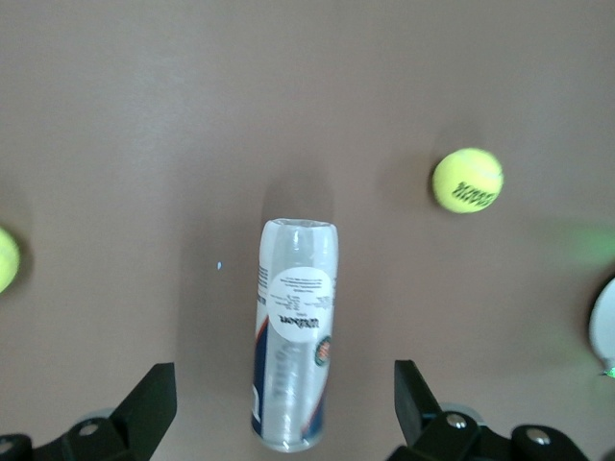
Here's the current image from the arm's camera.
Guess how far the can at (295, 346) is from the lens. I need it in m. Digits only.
0.338
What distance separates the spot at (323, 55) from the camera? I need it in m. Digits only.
0.370
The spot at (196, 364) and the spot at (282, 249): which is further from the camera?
spot at (196, 364)
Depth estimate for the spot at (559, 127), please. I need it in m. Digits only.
0.463
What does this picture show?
A clear plastic tennis ball can lies on a plain grey-brown surface between two yellow-green tennis balls, with black gripper fingers at the bottom and part of a white object at the right edge.
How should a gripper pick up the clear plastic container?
Gently, around its sides
